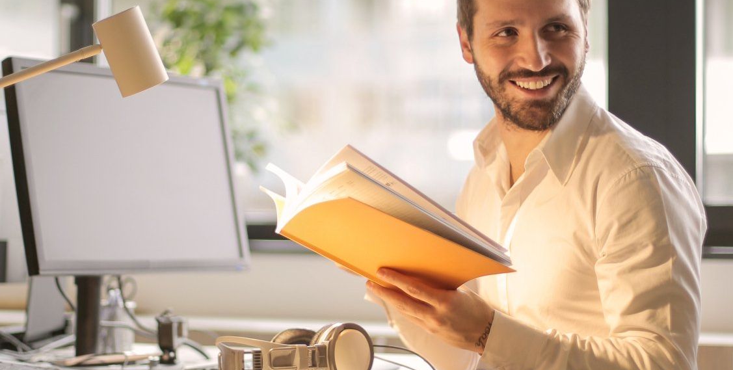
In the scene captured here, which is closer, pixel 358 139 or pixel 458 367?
pixel 458 367

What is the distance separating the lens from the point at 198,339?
245cm

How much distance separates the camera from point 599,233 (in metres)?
1.41

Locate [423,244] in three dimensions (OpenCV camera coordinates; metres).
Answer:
(0.07, 0.07, 1.20)

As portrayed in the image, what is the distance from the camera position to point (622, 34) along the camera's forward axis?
2.48 meters

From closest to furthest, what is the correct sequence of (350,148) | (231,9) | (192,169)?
(350,148)
(192,169)
(231,9)

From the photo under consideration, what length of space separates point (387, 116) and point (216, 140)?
1.02m

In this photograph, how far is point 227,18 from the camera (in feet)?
9.61

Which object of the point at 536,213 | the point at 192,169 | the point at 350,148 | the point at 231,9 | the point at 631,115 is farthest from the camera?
the point at 231,9

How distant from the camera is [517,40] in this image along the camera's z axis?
163 cm

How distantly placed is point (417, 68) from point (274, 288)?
764 millimetres

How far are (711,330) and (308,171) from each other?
1.24m

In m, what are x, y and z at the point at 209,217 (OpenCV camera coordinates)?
(-0.31, 0.06, 1.86)

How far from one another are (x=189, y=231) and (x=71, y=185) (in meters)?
0.26

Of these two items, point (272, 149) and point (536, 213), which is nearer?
point (536, 213)

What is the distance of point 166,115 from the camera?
6.02 feet

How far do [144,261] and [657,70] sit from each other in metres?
1.41

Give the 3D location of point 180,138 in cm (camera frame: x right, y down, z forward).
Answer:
(-36, -9, 184)

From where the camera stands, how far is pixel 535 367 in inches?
51.9

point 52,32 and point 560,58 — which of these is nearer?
point 560,58

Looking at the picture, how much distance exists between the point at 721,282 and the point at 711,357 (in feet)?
1.23

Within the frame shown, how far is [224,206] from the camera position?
1.90 meters

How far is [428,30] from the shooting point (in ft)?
9.27
